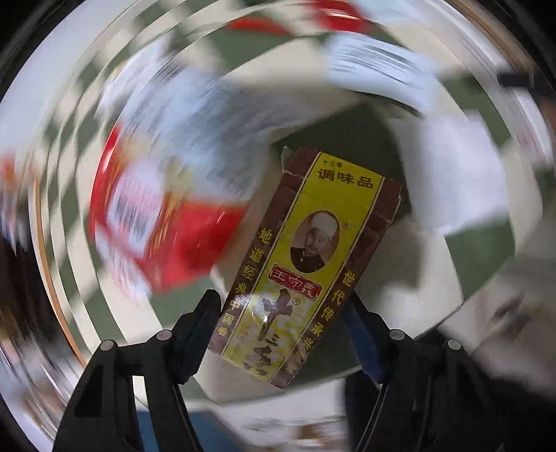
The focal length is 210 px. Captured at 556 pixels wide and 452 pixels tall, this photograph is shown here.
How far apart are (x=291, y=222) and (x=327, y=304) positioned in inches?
1.47

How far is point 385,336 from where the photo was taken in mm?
67

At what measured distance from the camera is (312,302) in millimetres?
87

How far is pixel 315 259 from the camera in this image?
0.086m

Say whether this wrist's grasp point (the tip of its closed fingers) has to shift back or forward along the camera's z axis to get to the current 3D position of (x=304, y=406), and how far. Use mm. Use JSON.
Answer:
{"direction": "forward", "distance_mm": 820}

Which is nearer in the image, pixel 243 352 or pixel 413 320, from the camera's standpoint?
pixel 243 352

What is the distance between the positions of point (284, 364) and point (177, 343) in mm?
52

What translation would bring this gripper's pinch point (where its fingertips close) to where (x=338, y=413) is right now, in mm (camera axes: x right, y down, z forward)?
(335, 1019, 788)

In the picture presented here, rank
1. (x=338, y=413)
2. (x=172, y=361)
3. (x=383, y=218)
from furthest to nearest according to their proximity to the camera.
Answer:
(x=338, y=413), (x=383, y=218), (x=172, y=361)

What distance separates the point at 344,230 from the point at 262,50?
0.466 feet

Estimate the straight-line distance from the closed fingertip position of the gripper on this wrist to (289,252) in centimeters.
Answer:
5.1

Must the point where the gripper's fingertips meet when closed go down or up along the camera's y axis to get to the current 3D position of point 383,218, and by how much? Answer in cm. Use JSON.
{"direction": "up", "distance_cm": 4.1}

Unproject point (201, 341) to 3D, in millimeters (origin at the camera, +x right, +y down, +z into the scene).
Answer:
(-33, 44, 76)

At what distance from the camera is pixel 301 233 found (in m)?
0.087

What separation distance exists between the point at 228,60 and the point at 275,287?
0.159m

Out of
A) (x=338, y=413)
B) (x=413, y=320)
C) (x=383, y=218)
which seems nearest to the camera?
(x=383, y=218)

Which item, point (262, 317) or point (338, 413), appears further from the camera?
point (338, 413)

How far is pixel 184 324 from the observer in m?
0.074

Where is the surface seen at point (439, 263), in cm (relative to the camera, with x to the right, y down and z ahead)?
(10.2, 1.8, 11.2)

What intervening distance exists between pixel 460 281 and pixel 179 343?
0.166 m

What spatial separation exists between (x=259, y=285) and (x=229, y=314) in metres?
0.023

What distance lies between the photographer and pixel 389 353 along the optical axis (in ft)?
0.202

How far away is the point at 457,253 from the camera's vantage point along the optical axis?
10.8cm

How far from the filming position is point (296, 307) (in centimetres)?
8.8

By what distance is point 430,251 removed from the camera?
11.2cm

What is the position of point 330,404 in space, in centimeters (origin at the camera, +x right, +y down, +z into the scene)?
(27.6, 95.7, 92.4)

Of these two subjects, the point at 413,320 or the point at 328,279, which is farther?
the point at 413,320
